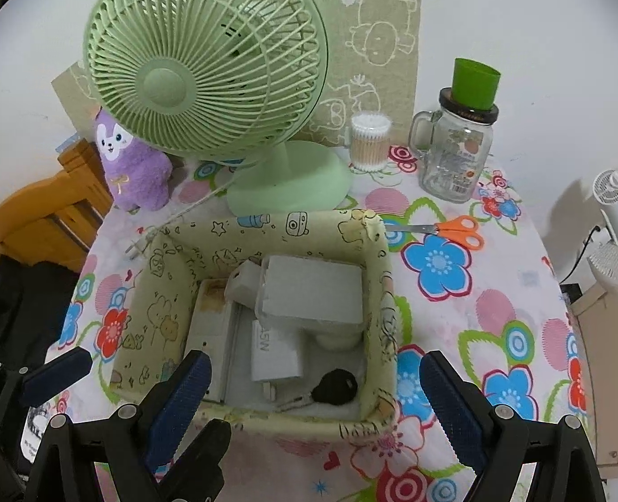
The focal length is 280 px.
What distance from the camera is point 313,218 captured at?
20.9 centimetres

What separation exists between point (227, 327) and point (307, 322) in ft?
0.279

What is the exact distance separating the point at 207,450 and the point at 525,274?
1.167 ft

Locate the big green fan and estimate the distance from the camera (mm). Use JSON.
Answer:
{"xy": [209, 87], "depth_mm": 154}

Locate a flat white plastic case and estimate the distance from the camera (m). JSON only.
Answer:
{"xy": [312, 294], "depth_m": 0.205}

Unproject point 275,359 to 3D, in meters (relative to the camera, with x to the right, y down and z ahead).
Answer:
(-0.027, 0.088, 0.211)

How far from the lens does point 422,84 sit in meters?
0.336

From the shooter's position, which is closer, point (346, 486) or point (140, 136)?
point (346, 486)

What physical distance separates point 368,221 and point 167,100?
17.6 cm

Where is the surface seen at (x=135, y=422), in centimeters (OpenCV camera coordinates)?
(-5.2, 4.9, 5.7)

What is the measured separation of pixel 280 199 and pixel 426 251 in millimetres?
187

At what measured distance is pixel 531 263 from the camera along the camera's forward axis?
266 millimetres

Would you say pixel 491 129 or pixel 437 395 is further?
pixel 491 129

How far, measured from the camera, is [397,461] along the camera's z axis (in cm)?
17.5

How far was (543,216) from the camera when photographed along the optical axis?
52.4cm

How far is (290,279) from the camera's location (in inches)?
8.21

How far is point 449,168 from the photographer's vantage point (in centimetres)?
29.3

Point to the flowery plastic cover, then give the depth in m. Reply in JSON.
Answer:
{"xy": [474, 329], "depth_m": 0.234}

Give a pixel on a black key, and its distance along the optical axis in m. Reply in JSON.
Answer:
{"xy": [333, 388], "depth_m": 0.212}

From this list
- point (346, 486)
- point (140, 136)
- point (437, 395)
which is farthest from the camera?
point (140, 136)

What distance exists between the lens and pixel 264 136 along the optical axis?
22.3 cm
